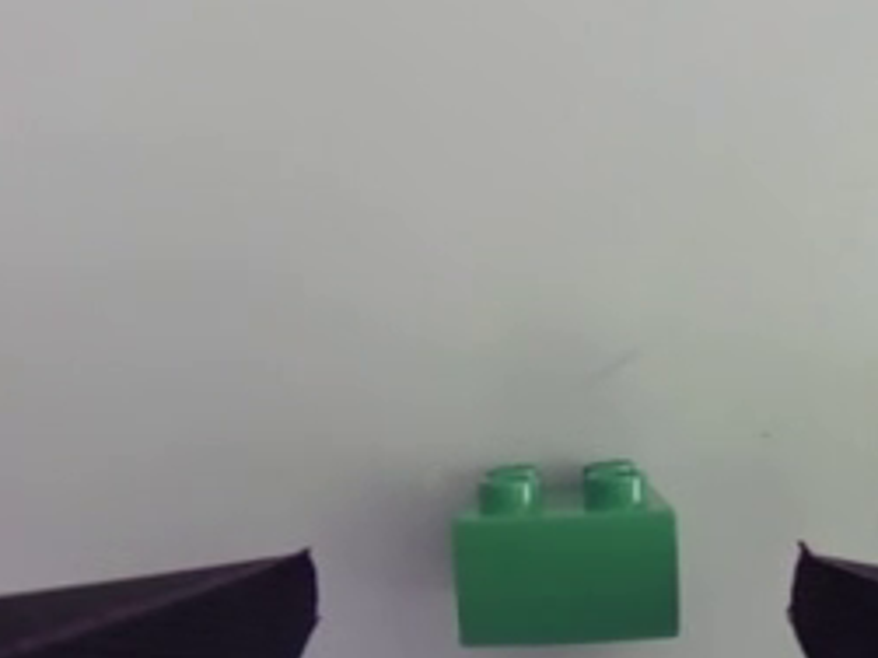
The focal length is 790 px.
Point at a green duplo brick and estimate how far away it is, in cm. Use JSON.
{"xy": [564, 558], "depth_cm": 10.8}
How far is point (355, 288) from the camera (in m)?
0.14
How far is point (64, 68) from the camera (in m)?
0.14
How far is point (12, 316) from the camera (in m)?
0.14
